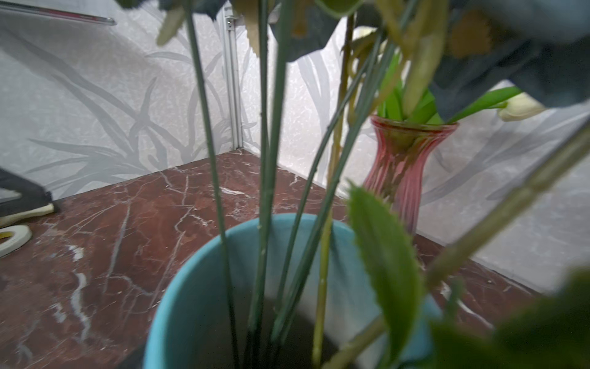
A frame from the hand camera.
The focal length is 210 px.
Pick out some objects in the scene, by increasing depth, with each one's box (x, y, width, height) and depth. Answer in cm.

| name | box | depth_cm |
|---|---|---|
| white tulip | [497, 92, 50, 29] | 22.0 |
| pink glass vase | [364, 115, 94, 121] | 27.6 |

